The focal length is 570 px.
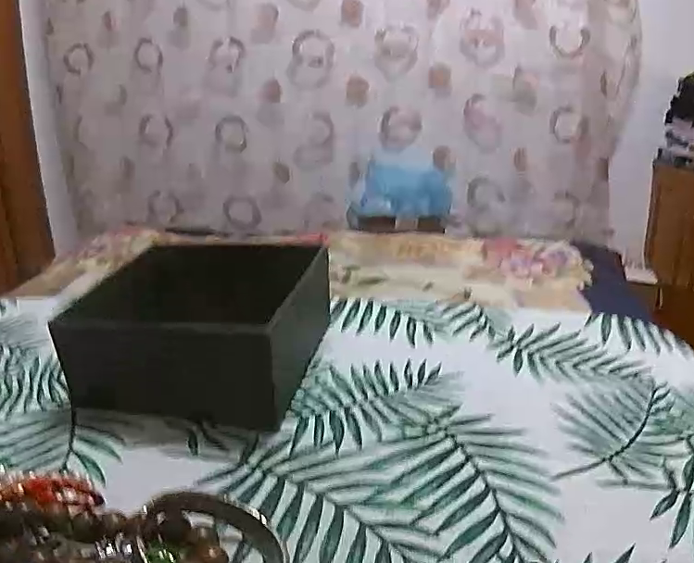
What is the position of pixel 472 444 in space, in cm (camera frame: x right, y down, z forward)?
(6.2, 7.7, 26.7)

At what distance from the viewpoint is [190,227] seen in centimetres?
229.7

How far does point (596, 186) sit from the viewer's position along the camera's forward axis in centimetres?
204.3

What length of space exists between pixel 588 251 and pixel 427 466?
135.6 cm

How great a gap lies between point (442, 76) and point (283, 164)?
0.694m

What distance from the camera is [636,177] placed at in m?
2.037

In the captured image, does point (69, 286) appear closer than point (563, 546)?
No

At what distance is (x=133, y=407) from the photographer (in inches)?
11.43

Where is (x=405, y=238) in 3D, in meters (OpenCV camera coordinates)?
(0.155, -0.117, 1.522)

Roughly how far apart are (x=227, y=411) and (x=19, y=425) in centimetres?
12.9

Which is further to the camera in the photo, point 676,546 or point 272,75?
point 272,75

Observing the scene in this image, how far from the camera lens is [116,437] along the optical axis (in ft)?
0.900

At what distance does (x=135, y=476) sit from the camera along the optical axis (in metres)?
0.245

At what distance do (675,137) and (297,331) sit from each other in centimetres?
212.0

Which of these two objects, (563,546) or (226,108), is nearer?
(563,546)

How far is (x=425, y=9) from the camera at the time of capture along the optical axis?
1.948m

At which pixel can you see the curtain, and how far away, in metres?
(334,58), 2.042 metres

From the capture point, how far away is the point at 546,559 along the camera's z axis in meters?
0.196
